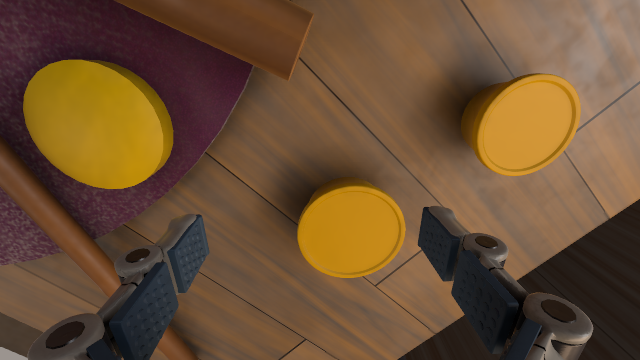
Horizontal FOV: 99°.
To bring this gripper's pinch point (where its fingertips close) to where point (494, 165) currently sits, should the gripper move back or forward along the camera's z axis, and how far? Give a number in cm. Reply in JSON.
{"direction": "forward", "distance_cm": 12.7}

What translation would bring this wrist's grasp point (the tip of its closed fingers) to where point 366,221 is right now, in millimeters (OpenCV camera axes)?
(51, 19, 147)

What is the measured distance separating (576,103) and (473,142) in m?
0.090

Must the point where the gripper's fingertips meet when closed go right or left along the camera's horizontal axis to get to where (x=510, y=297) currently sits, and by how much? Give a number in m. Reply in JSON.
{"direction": "right", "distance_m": 0.060}

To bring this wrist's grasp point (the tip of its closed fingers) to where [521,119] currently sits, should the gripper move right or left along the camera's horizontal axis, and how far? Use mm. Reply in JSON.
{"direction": "right", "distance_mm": 186}

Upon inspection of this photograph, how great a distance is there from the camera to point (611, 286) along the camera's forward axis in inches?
41.24

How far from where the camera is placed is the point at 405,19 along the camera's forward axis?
25.8 centimetres

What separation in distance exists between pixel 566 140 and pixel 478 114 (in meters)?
0.089

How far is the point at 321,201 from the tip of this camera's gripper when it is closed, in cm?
13.4

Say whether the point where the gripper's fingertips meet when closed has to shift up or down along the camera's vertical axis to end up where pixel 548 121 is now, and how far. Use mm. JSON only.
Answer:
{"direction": "up", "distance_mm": 78}

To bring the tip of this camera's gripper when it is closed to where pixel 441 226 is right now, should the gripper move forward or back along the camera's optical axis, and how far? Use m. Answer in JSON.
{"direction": "back", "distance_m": 0.019}

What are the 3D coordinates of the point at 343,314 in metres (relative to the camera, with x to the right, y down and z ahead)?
(0.034, 0.196, 0.401)

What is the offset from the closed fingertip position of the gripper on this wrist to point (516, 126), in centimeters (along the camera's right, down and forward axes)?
(18.3, -7.3, 11.5)

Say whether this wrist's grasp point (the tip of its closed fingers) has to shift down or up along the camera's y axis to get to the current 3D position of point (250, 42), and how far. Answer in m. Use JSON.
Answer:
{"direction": "up", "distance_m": 0.119}

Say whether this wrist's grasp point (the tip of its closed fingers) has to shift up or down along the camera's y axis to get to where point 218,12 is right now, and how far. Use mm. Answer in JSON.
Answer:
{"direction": "up", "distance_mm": 134}

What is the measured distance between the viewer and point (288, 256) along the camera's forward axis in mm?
357

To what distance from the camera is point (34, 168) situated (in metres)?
0.278

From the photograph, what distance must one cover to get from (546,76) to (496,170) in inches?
3.47

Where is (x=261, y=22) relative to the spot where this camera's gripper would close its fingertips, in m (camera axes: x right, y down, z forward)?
(-0.036, -0.129, 0.046)

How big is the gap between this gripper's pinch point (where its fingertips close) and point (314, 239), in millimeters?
158
